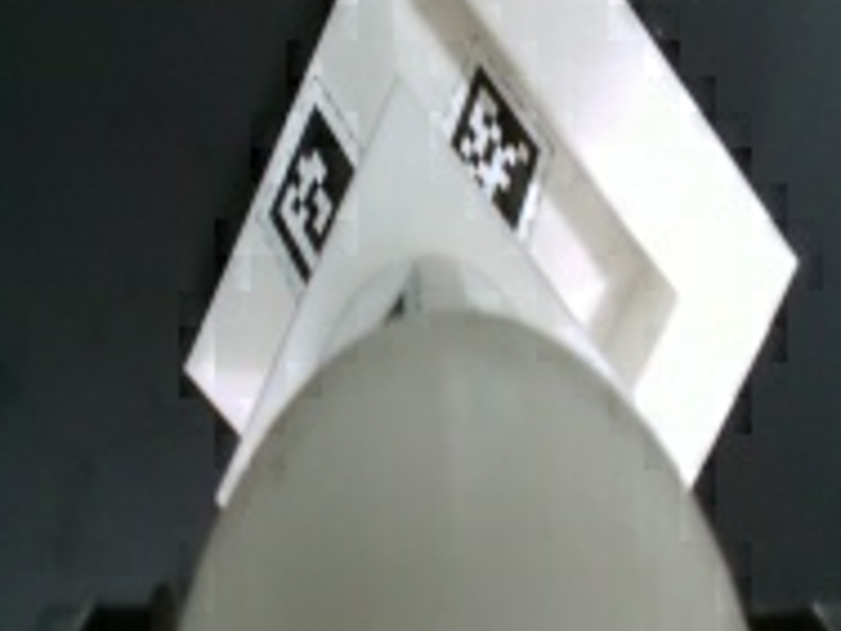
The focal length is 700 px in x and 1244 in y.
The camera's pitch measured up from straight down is 16 degrees.
